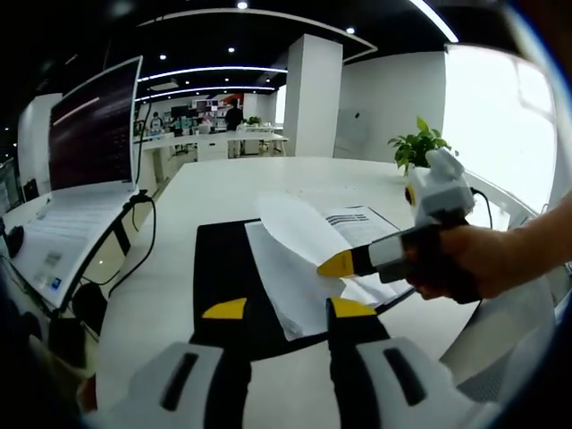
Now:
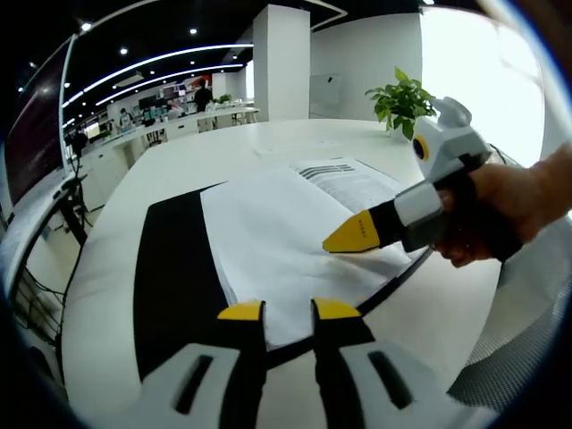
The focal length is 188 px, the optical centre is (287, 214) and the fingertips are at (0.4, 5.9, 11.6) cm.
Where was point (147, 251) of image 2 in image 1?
[201, 265]
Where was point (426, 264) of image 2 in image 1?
[409, 298]
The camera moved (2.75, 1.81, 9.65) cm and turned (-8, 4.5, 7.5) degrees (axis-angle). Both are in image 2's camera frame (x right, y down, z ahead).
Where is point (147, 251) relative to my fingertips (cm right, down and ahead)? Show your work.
In image 1: (201, 265)
Lens distortion: too large to triangulate
Depth ~ 20.2 cm
Right of the camera ~ -19.4 cm
Down from the camera ~ 5.1 cm
Offset = (right, down, depth) - fingertips = (-19.4, 5.1, 20.2) - (0.4, 5.9, 11.6) = (-19.8, -0.8, 8.6) cm
Between the fingers? no
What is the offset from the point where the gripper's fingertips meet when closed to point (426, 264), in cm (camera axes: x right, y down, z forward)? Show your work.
In image 1: (409, 298)
Lens distortion: too large to triangulate
Depth ~ 18.1 cm
Right of the camera ~ 17.3 cm
Down from the camera ~ 6.3 cm
Offset = (right, down, depth) - fingertips = (17.3, 6.3, 18.1) - (0.4, 5.9, 11.6) = (16.9, 0.4, 6.5) cm
Between the fingers? no
